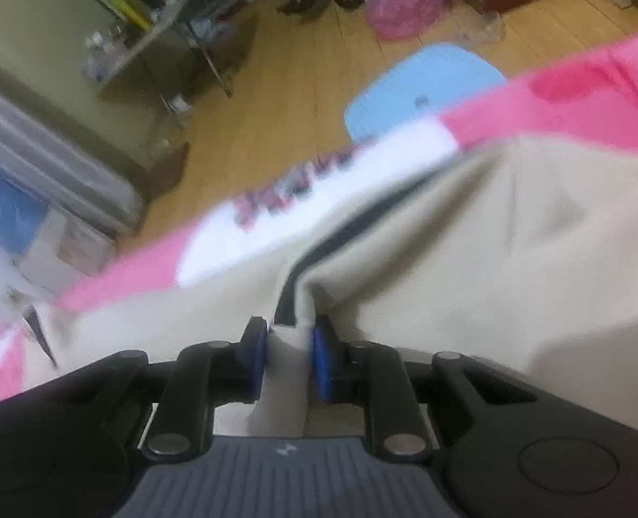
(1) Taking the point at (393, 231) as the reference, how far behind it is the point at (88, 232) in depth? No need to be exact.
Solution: 1.4 meters
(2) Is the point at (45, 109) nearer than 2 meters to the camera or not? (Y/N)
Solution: Y
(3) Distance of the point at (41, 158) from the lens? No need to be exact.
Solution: 1.2 meters
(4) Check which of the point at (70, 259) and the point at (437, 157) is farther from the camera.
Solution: The point at (70, 259)
